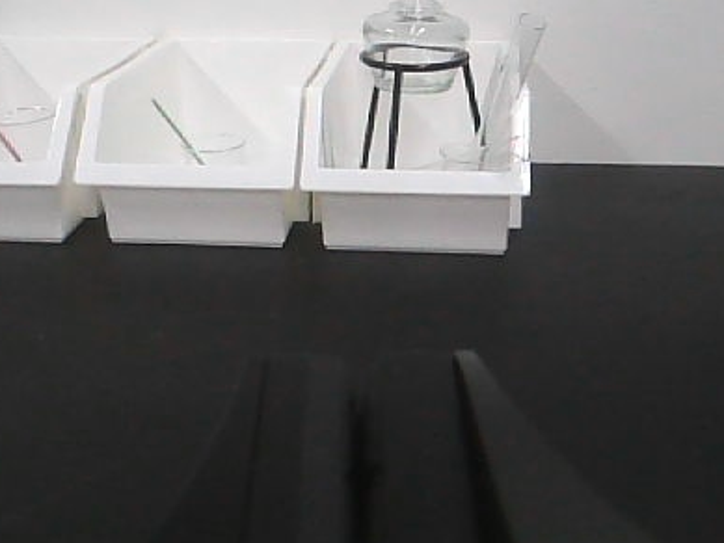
Input: Need the farther of the surface at (x=572, y=205) and the black tripod at (x=393, y=121) from the camera.
Output: the surface at (x=572, y=205)
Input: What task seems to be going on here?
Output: A gripper appears to be positioned to handle or sort the glassware kept in the bins.
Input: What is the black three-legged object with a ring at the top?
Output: A tripod stand
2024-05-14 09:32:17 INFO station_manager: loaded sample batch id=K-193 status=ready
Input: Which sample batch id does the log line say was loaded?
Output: The loaded sample batch id is K-193.
Input: Which of the surface at (x=667, y=413) and the surface at (x=133, y=119) is the camera farther from?
Output: the surface at (x=133, y=119)
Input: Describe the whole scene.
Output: A row of white plastic bins sits at the back of a dark surface, against a pale wall. The bins hold clear glassware, thin colored sticks and a black stand. Dark, blurry gripper parts are visible in the foreground.
Input: the depth at the round flask at (x=415, y=12)?
Output: 0.642 m
